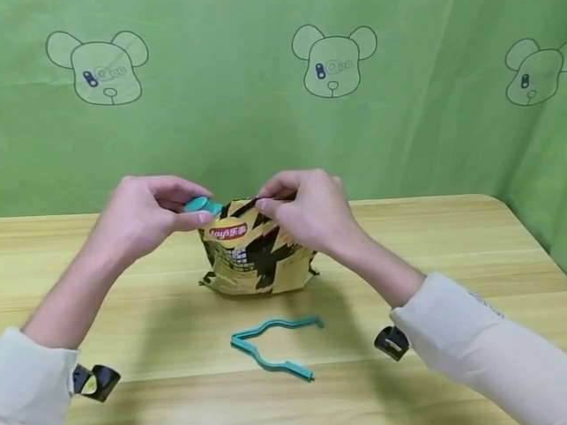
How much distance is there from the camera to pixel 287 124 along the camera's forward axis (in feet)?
2.146

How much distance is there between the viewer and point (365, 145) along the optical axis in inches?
27.83

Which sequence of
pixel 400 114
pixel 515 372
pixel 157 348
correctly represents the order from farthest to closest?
pixel 400 114, pixel 157 348, pixel 515 372

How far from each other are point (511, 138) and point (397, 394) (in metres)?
0.502

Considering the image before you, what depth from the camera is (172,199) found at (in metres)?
0.449

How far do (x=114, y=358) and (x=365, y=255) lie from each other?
342 mm

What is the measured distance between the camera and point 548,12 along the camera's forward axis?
0.567 metres

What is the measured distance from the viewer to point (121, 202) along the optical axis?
388 millimetres

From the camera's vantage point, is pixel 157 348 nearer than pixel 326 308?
Yes

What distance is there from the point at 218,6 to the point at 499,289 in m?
0.586

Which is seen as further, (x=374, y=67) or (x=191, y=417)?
(x=374, y=67)

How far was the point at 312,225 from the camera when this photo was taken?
384 mm

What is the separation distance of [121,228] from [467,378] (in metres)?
0.310

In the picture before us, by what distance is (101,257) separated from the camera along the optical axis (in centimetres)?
35.5

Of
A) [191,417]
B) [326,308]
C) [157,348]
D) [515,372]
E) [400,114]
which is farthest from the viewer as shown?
[400,114]

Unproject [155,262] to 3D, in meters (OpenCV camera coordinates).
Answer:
(-0.196, 0.083, 0.660)

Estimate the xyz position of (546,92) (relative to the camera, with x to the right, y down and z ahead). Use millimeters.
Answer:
(416, -211, 656)

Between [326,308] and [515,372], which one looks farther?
[326,308]

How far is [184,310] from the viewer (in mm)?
580

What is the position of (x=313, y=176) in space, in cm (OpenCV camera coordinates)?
(2.9, -3.9, 41.5)

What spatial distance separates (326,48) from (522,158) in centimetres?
43.2

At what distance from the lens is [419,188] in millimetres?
789

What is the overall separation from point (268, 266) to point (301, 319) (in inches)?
3.83
